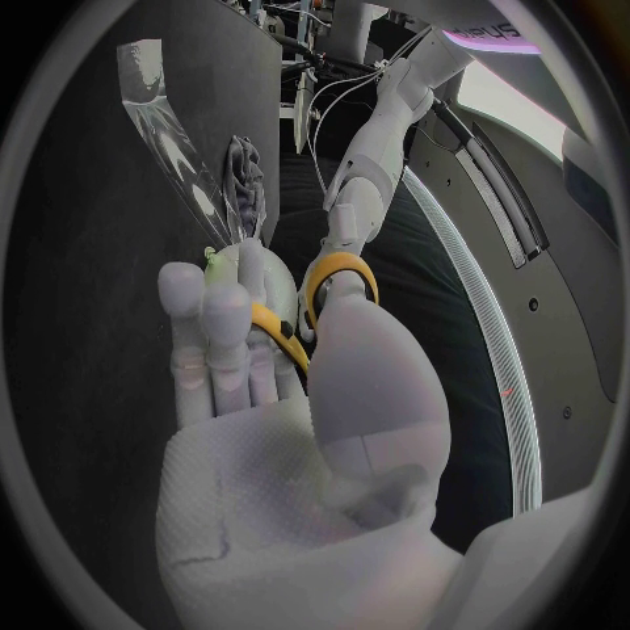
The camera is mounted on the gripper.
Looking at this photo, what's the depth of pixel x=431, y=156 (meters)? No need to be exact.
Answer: Around 1.6 m
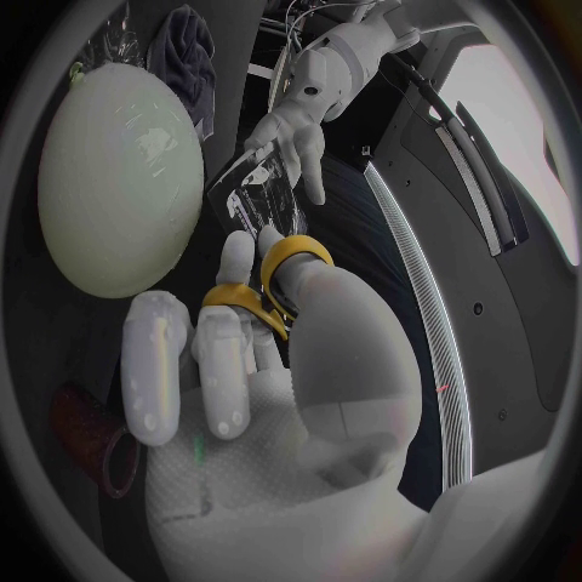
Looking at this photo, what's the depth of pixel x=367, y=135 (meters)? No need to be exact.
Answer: Around 1.9 m
